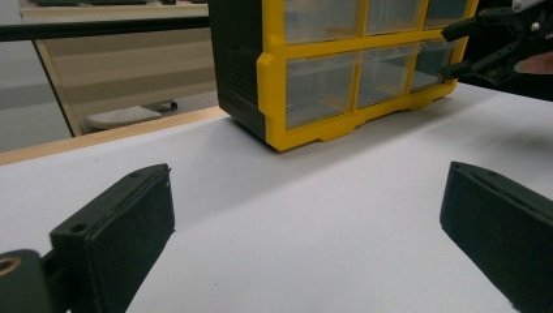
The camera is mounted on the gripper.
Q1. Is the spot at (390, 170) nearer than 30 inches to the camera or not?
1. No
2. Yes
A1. 2

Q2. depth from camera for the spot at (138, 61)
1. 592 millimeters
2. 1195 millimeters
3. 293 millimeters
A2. 2

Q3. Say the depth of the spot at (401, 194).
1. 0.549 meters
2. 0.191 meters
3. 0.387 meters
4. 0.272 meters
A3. 4

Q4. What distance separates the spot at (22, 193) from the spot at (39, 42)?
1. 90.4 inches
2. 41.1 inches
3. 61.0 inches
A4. 2

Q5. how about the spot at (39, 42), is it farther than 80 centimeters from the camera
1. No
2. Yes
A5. 2

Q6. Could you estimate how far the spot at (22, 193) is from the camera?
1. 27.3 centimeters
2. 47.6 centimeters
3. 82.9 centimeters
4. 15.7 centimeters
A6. 1

